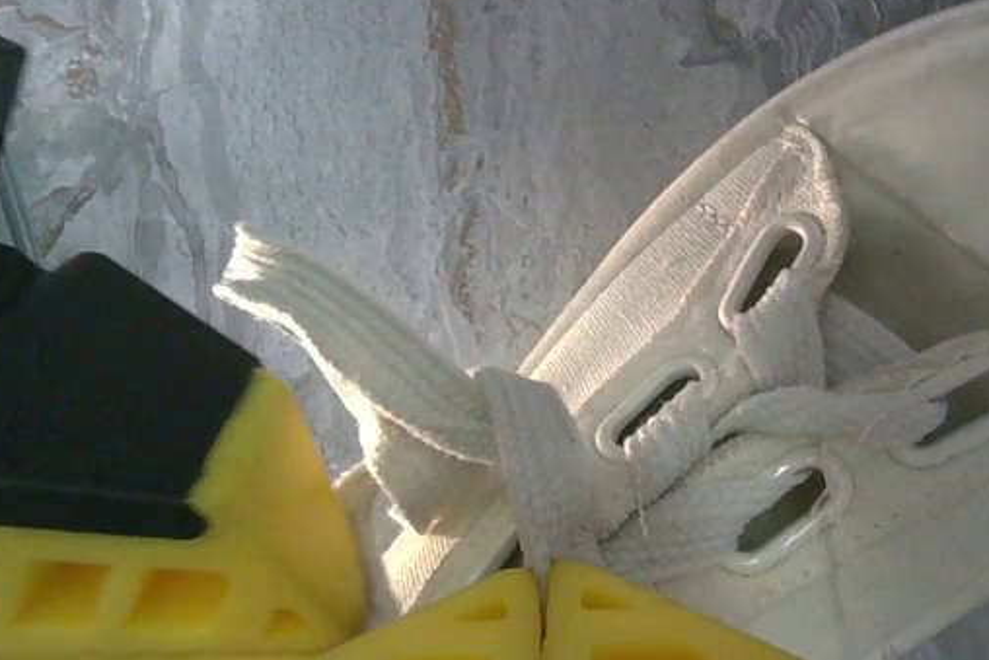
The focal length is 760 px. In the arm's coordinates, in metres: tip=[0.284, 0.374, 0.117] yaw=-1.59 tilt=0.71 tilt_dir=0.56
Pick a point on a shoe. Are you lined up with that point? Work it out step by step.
Shoe: at (845, 390)
Spot straight below the gripper: (605, 573)
Gap right in the image ≈ 0.035 m
Gap up in the image ≈ 0.026 m
Image right, in the arm's axes = (cos(yaw), sin(yaw)) = (cos(-1.59), sin(-1.59)) = (-0.019, -1.000)
Image up, in the arm's axes = (-sin(yaw), cos(yaw)) = (1.000, -0.019)
Move = gap right × image right + gap up × image up = 0.035 × (-0.019, -1.000) + 0.026 × (1.000, -0.019) = (0.025, -0.035) m
Goal = tip + move = (0.284, 0.374) + (0.025, -0.035) = (0.309, 0.339) m
Distance to move = √(0.025² + (-0.035)²) = 0.043 m
Lined up (within 0.02 m)? 0.043 ≥ 0.02, so no
